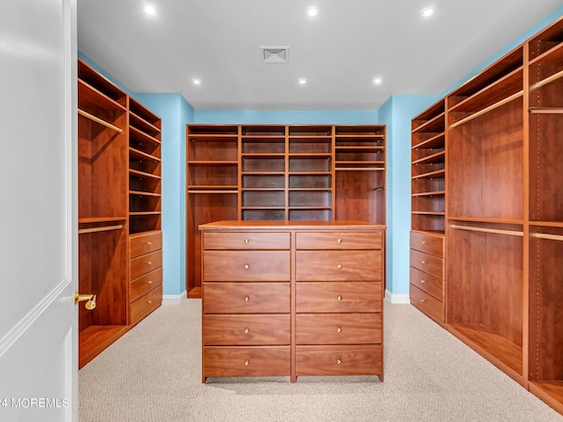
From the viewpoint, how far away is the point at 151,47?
2796mm

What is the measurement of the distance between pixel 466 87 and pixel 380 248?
1892mm

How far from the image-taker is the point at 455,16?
231 centimetres

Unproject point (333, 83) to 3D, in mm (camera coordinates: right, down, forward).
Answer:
(623, -1518, 3551)

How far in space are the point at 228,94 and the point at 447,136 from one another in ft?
8.64

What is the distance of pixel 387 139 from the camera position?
4083mm

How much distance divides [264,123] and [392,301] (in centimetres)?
303

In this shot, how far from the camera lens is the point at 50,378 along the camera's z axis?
0.68 metres

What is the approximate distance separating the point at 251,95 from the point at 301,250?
8.72ft

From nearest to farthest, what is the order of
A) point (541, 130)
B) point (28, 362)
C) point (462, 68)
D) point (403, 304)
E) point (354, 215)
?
point (28, 362) < point (541, 130) < point (462, 68) < point (403, 304) < point (354, 215)

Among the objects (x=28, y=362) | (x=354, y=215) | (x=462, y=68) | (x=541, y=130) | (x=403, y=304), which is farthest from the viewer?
(x=354, y=215)

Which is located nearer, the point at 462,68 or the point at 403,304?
the point at 462,68

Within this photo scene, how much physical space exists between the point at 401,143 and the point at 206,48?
2.64 meters

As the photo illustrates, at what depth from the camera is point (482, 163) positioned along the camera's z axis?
2.90m

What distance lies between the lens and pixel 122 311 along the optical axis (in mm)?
2983

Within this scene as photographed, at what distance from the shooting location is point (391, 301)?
12.8 ft

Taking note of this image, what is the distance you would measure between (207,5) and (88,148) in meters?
1.72

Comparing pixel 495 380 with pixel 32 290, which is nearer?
pixel 32 290

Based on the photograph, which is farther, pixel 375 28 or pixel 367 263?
pixel 375 28

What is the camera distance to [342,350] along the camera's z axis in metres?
2.00

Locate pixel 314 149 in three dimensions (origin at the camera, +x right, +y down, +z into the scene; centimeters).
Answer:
(50, -94, 456)

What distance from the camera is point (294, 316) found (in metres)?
1.99

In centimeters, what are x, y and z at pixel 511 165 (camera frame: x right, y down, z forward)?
(201, -40, 258)
